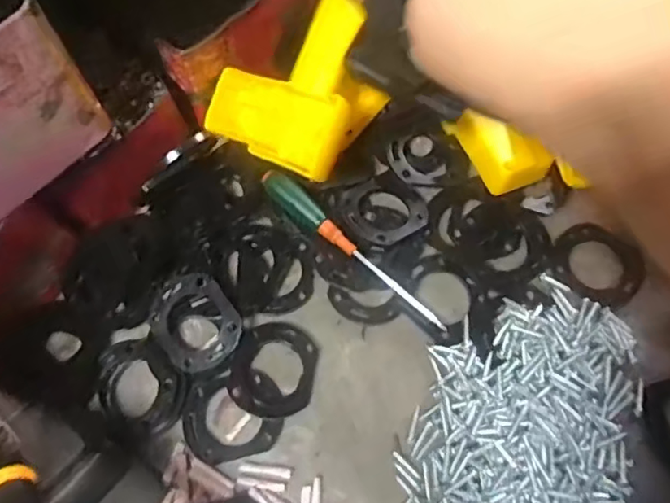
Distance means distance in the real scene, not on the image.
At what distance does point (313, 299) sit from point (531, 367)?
141 millimetres

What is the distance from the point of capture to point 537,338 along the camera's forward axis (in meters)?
0.350

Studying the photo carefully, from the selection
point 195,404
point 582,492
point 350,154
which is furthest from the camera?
point 350,154

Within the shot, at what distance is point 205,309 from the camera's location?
372 mm

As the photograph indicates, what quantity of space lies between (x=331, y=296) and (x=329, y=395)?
0.063m

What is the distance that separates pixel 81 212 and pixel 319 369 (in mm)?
183

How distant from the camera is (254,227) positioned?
39.3 cm

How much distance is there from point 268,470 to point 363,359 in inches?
3.39

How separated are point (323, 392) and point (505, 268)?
0.467 feet

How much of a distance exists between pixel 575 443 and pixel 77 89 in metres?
0.330

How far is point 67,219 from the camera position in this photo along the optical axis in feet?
1.234

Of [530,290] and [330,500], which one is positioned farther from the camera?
[530,290]

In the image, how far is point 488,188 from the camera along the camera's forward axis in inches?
14.93

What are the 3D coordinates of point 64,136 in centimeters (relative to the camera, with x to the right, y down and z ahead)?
(-14.3, -6.1, 31.2)

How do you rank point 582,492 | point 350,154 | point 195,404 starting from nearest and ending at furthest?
point 582,492 < point 195,404 < point 350,154

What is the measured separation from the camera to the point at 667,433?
0.329 m

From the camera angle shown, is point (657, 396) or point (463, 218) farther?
point (463, 218)

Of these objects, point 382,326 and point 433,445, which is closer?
point 433,445

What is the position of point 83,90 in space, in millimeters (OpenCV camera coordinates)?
(-134, -85, 312)

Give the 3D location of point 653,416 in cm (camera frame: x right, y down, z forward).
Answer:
(18.7, 9.6, 33.4)

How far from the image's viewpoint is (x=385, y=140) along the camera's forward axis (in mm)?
409

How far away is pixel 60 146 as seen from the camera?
31.4 centimetres

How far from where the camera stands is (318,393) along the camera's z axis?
355 mm
